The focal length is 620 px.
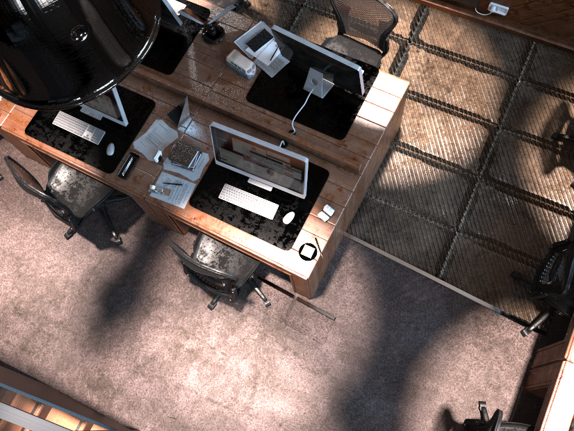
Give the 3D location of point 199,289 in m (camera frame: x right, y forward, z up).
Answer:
(-0.72, 5.07, -0.61)

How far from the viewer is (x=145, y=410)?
4.79 m

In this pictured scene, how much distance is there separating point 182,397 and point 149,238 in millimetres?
1346

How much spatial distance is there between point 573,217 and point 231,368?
9.96 feet

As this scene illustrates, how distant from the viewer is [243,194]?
4.50 m

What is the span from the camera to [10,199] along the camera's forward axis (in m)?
5.47

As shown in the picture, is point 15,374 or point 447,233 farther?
point 447,233

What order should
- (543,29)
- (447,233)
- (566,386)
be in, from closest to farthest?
1. (566,386)
2. (447,233)
3. (543,29)

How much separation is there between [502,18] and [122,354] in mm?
4433

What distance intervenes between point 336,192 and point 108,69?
325 cm

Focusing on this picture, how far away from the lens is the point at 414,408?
466 centimetres

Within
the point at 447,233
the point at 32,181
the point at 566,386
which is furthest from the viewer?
the point at 447,233

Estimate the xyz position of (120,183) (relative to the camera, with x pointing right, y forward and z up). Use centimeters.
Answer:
(-126, 464, 24)

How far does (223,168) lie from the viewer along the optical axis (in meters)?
4.60

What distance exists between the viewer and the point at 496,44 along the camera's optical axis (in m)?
5.63

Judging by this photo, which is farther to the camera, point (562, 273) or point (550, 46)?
point (550, 46)

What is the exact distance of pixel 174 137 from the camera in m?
4.72

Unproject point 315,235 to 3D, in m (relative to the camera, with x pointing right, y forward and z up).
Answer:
(0.20, 4.39, -0.14)

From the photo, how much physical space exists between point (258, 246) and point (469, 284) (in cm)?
178

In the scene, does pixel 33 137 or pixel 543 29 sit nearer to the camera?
pixel 33 137

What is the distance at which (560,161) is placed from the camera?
17.1 ft

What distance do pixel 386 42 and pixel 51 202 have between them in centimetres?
294

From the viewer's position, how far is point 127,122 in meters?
4.67
